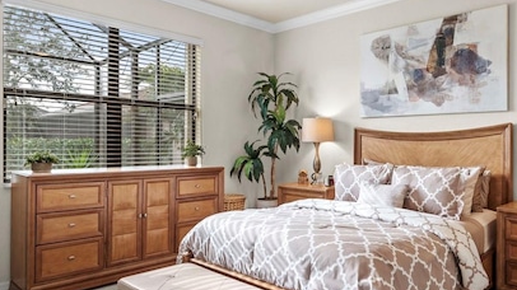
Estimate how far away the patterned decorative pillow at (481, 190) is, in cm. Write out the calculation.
Edges: (484, 169), (478, 211)
Physical size ≈ 37.5 cm
Size in pixels = √((484 − 478)² + (211 − 169)²) = 42 px
Focal length ≈ 410 px
Distance from the camera = focal length × physical size / size in pixels = 410 × 37.5 / 42 = 366.1 cm
